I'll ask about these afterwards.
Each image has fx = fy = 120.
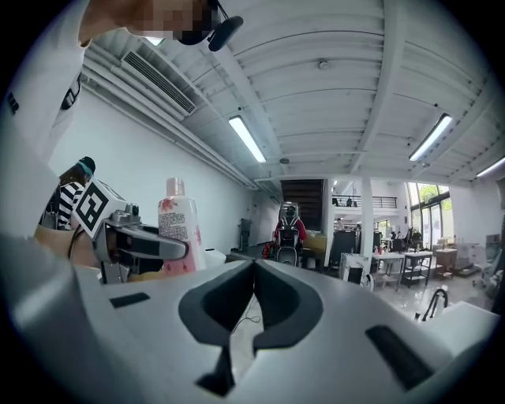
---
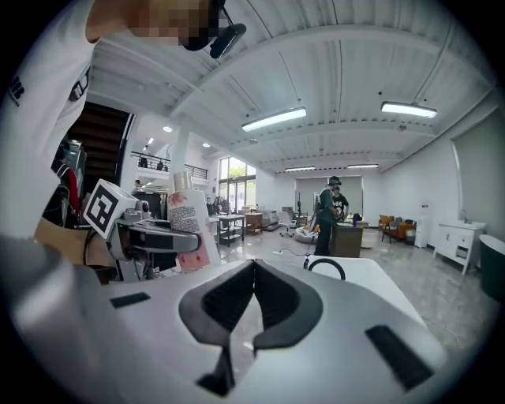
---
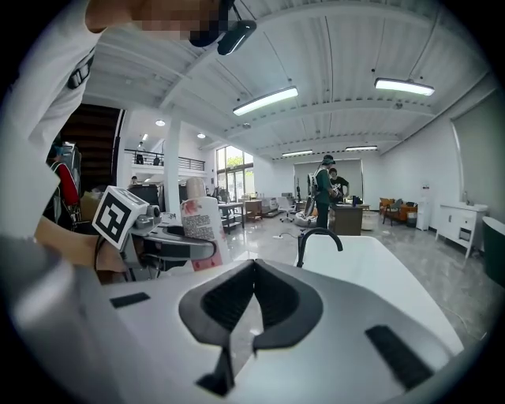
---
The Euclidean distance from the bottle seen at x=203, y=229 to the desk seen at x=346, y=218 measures 2.33 m.
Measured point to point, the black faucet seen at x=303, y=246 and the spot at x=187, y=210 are 0.60 m apart.
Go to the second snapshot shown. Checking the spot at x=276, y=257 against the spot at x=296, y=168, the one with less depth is the spot at x=276, y=257.
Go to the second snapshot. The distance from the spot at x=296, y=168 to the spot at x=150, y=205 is 4.88 m.
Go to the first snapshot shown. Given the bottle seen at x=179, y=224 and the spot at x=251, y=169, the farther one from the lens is the spot at x=251, y=169.
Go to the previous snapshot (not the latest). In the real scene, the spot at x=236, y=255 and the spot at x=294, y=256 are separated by 1.35 m, point to point.
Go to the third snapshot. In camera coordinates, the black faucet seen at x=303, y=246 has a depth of 0.58 m.
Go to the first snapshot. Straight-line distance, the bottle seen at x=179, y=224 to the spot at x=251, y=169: 3.75 m.
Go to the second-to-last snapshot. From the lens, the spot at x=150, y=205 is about 1.86 m away.
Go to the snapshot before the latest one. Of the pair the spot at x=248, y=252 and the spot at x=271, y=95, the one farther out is the spot at x=248, y=252.
